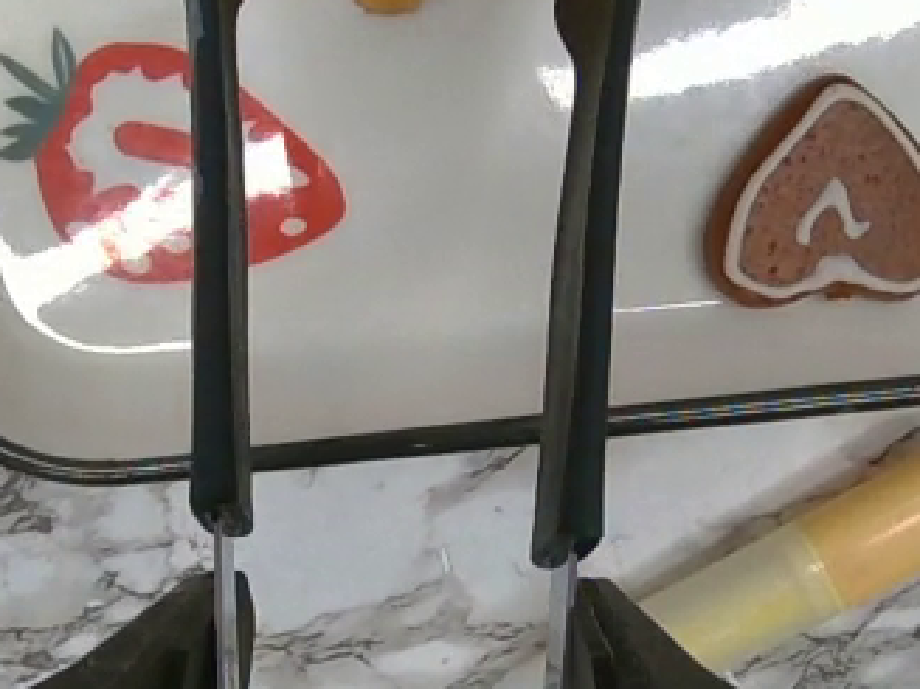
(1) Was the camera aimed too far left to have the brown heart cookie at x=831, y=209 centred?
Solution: Yes
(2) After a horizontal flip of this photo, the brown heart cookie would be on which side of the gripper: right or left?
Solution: Left
